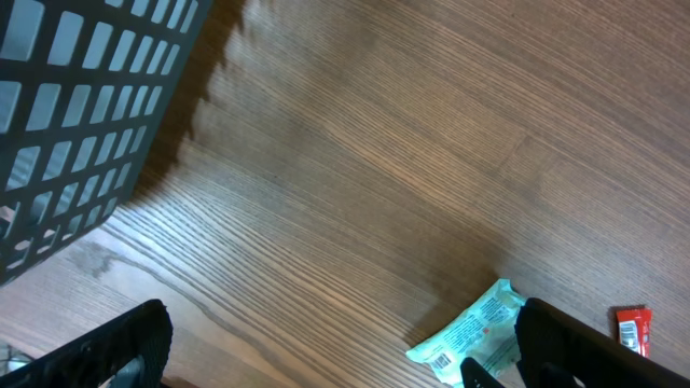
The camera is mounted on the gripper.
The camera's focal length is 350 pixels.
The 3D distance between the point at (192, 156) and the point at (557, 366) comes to 34.3 cm.
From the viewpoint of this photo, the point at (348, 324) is 38.0 cm away.
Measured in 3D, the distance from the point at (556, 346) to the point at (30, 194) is 26.3 cm.
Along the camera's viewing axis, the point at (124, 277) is 38.5 cm out.
